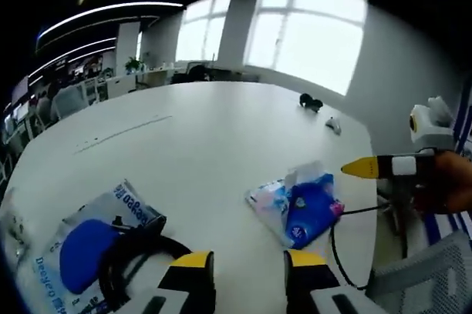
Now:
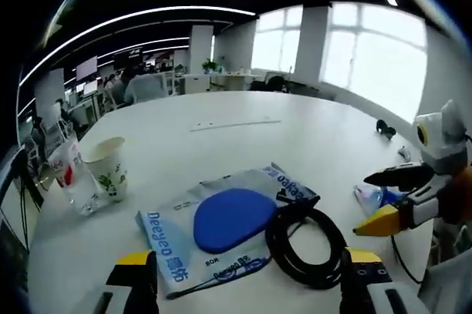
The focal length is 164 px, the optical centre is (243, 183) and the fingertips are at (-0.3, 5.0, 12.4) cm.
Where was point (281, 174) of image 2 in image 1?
[127, 193]
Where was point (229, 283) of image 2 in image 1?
out of view
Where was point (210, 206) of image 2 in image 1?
[69, 245]
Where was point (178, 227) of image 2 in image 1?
[54, 269]
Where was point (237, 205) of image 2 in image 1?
[86, 240]
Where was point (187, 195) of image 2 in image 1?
[56, 235]
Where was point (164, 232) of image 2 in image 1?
[47, 275]
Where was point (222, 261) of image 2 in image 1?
[81, 301]
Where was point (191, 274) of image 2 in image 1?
[68, 313]
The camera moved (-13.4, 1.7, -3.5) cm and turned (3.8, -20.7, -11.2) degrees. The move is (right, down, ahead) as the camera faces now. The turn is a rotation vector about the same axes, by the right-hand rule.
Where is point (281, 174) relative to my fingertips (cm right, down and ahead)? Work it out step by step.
In image 1: (127, 193)
Lens distortion: too large to triangulate
Depth ~ 24.5 cm
Right of the camera ~ 5.7 cm
Down from the camera ~ -1.5 cm
Offset = (right, down, depth) - fingertips = (5.7, -1.5, 24.5) - (-0.3, 5.0, 12.4) = (6.0, -6.5, 12.1) cm
Is that point where the fingertips would close? no
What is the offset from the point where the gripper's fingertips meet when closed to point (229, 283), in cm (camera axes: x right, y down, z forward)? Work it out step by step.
In image 1: out of view, so can't triangulate
Depth ~ 14.0 cm
Right of the camera ~ -1.4 cm
Down from the camera ~ 9.9 cm
Offset = (right, down, depth) - fingertips = (-1.4, 9.9, 14.0) - (-0.3, 5.0, 12.4) = (-1.1, 4.9, 1.6) cm
Is that point where the fingertips would close? no
